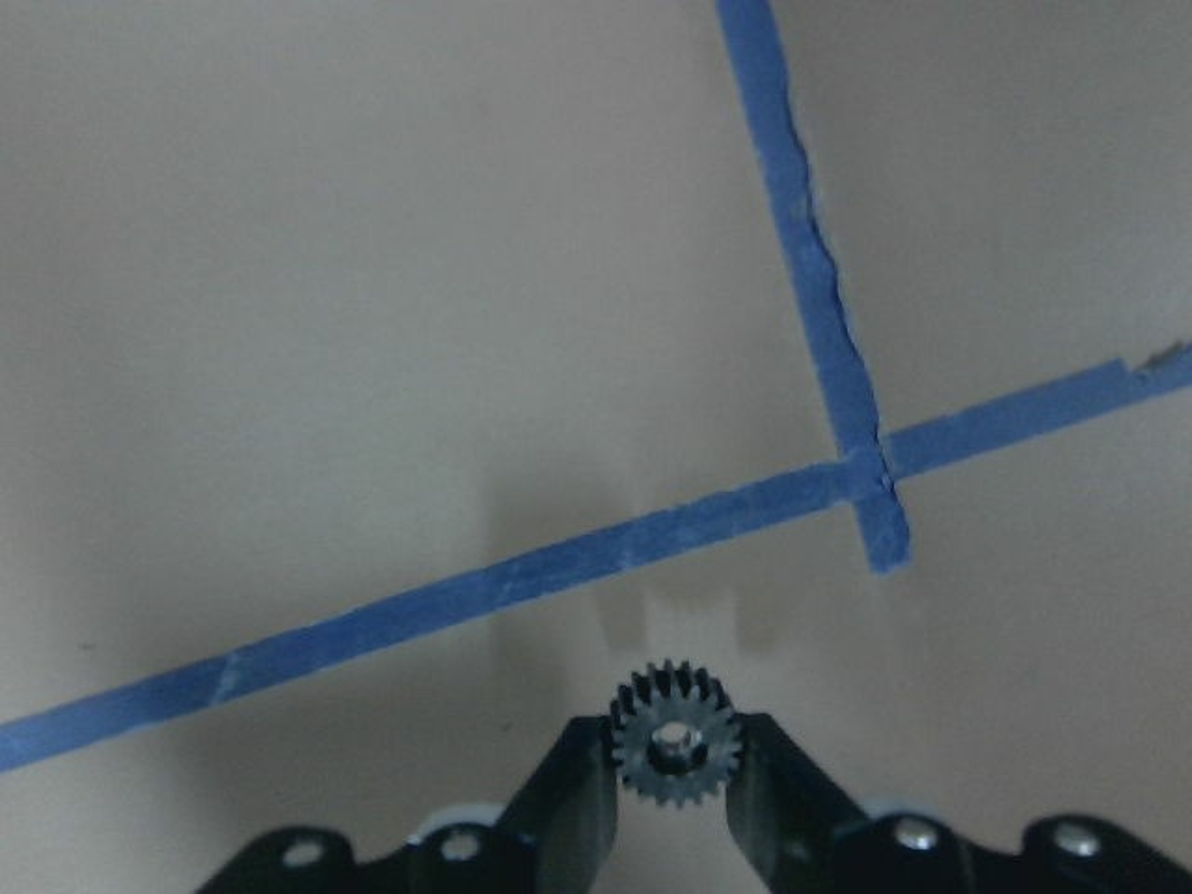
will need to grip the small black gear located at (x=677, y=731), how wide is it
2 cm
